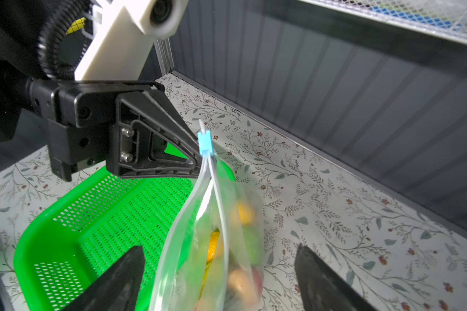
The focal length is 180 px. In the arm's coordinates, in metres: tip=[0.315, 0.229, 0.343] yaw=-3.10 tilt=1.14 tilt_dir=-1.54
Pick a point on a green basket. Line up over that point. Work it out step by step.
Green basket: at (115, 214)
Going straight down, the gripper lands at: (214, 292)
Error right in the image: about -0.242 m
Error up in the image: about 0.146 m
Image right, in the arm's axes = (cos(yaw), sin(yaw)) = (cos(-3.10), sin(-3.10)) = (-0.999, -0.042)
Image up, in the arm's axes = (-sin(yaw), cos(yaw)) = (0.042, -0.999)
Move = error right * image right + error up * image up = -0.242 * (-0.999, -0.042) + 0.146 * (0.042, -0.999) = (0.248, -0.136) m
Goal = tip + move = (0.315, 0.229) + (0.248, -0.136) = (0.563, 0.093) m
Distance to move = sqrt(0.248^2 + (-0.136)^2) = 0.283 m
Lined up before moving (within 0.02 m)? 0.283 >= 0.02, so no
